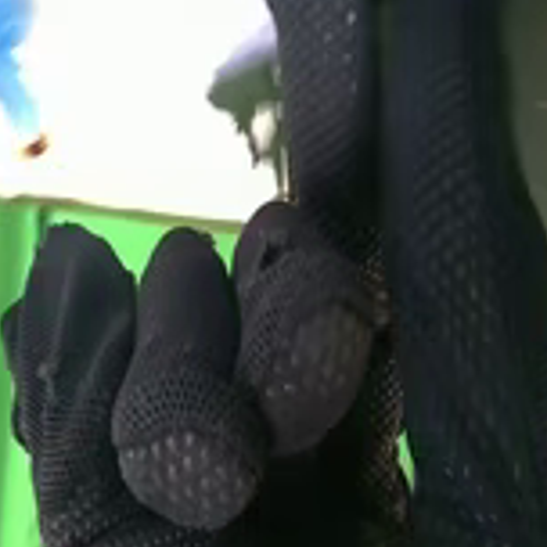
| pixel (5, 23) range from camera | 111 mm. |
| lens-to-pixel (235, 174) distance | 238 mm. |
| pixel (80, 199) z-depth | 326 mm. |
| camera range to pixel (156, 23) | 124 mm. |
| measured depth of pixel (19, 95) | 117 mm. |
